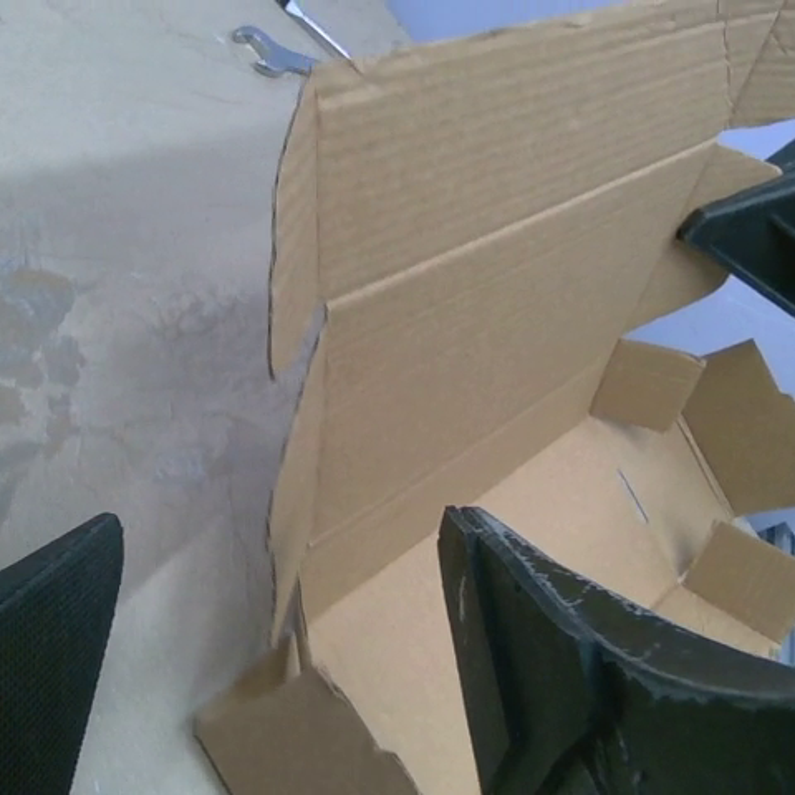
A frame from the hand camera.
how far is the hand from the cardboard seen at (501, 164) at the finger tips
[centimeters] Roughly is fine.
10

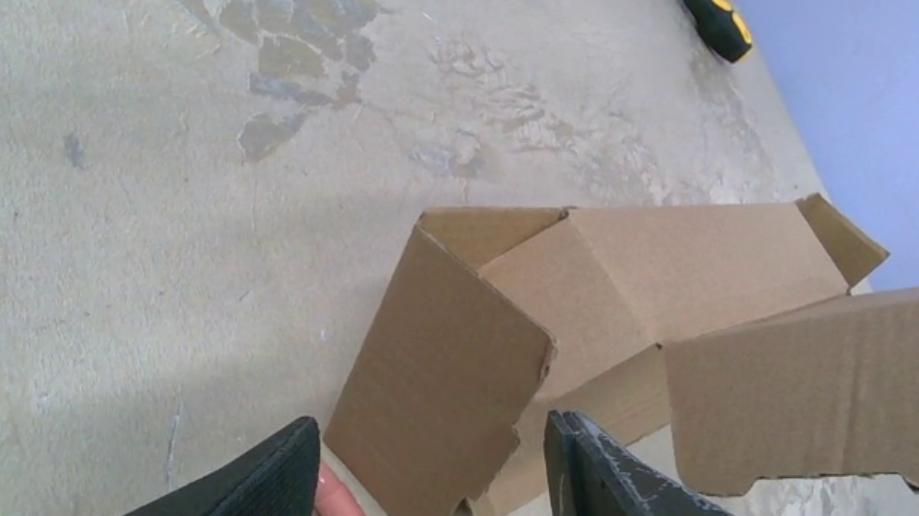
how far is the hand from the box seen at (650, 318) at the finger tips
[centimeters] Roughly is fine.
7

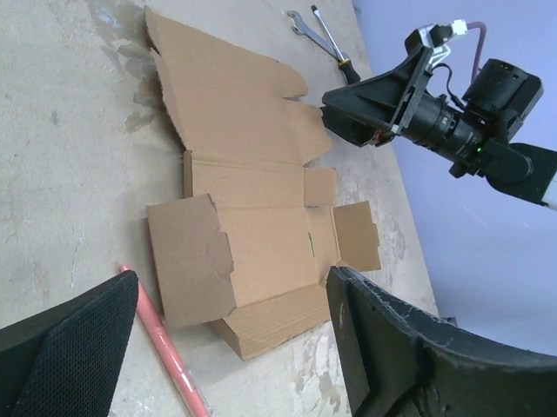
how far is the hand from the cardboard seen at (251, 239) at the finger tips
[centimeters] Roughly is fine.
22

